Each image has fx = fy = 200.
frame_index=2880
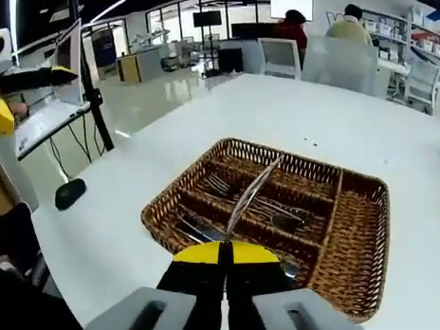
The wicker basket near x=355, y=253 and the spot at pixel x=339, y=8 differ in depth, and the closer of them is the wicker basket near x=355, y=253.
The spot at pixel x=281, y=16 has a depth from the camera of 2.18 m.
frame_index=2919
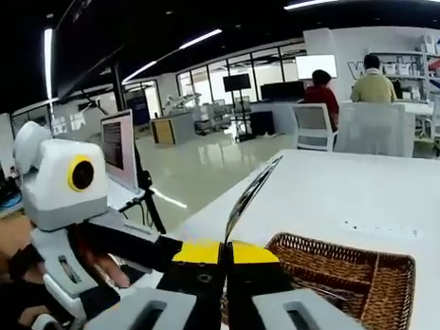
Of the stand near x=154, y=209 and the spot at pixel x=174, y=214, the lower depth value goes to the stand near x=154, y=209.
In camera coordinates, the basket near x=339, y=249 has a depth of 0.36 m.
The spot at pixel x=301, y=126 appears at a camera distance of 2.15 m.
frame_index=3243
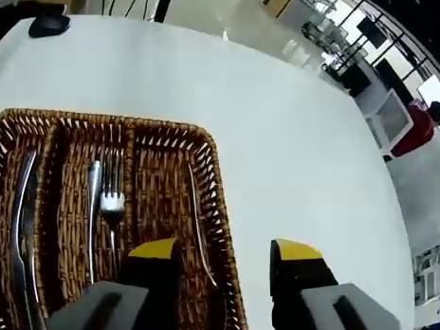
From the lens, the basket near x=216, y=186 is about 0.19 m away.
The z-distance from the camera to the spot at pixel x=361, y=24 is 2.27 m.
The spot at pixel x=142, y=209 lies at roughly 0.19 m from the camera.
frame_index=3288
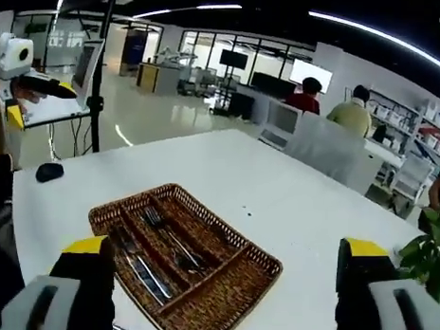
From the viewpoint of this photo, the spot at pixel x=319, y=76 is 2.51 m away.
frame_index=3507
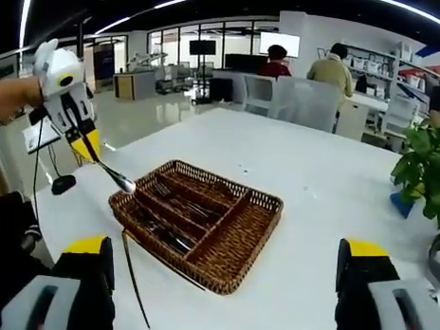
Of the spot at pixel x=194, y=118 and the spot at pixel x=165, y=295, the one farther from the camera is the spot at pixel x=194, y=118.
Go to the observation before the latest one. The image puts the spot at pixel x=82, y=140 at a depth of 2.21 m.
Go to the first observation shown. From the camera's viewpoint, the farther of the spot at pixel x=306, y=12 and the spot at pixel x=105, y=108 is the spot at pixel x=105, y=108.
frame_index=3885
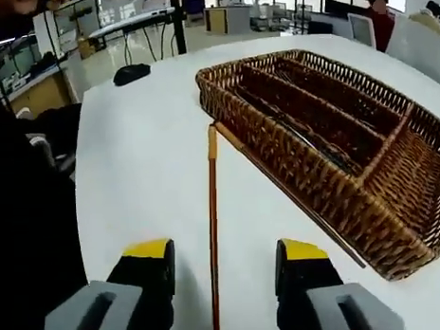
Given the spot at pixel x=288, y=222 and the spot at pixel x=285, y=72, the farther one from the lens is the spot at pixel x=285, y=72.
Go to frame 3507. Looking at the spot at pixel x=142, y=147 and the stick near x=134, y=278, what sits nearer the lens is the stick near x=134, y=278.
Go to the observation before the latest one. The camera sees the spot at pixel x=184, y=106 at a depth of 4.47 m.
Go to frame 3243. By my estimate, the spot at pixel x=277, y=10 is 3.57 m from the camera.
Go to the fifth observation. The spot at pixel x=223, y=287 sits 0.29 m from the camera.
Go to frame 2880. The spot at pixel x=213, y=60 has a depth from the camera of 4.45 m.
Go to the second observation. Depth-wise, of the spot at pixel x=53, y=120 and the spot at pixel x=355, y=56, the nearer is the spot at pixel x=355, y=56.
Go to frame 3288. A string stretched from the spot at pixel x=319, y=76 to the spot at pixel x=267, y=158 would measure 2.38 m.
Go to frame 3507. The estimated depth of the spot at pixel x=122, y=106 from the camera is 4.56 m.
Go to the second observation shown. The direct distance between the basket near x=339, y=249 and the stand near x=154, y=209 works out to 0.68 m.
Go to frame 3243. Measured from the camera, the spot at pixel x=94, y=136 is 0.18 m away.
